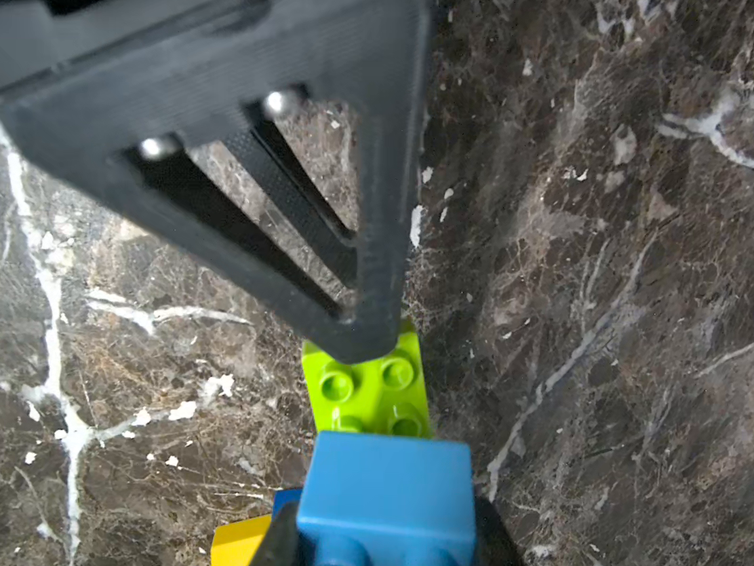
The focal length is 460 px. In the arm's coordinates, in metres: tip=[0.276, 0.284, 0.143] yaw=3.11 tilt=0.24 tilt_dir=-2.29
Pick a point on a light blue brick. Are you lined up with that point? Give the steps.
Light blue brick: pixel (388, 499)
Spot straight below the gripper: (380, 522)
Gap right in the picture ≈ 0.001 m
Gap up in the picture ≈ 0.013 m
Picture right, in the arm's axes = (cos(yaw), sin(yaw)) = (cos(3.11), sin(3.11)) = (-1.000, 0.032)
Picture up, in the arm's axes = (-sin(yaw), cos(yaw)) = (-0.032, -1.000)
Move = gap right × picture right + gap up × picture up = 0.001 × (-1.000, 0.032) + 0.013 × (-0.032, -1.000) = (-0.001, -0.013) m
Target = tip + move = (0.276, 0.284) + (-0.001, -0.013) = (0.275, 0.271) m
Length of the move = √((-0.001)² + (-0.013)²) = 0.013 m
Lined up (within 0.02 m)? 0.013 < 0.02, so yes
